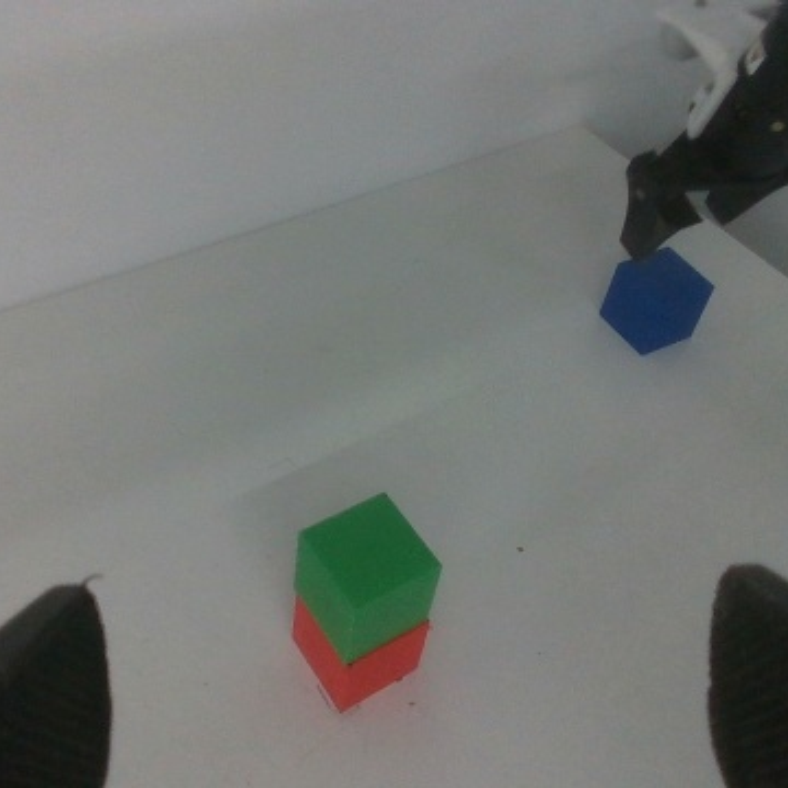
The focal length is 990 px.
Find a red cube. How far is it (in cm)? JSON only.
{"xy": [362, 668], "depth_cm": 48.6}
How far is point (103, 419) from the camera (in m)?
0.627
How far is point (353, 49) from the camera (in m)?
0.707
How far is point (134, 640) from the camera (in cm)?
52.8
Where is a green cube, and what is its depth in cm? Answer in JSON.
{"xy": [371, 574], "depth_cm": 44.9}
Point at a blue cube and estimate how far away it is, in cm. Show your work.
Position in the image: (655, 300)
Opposite edges: (616, 268), (692, 333)
Span in pixels = sqrt((692 - 616)**2 + (333 - 268)**2) = 100 px
Physical span ~ 7.1 cm
Depth = focal length * physical span / span in pixels = 990 * 7.1 / 100 = 70.3 cm
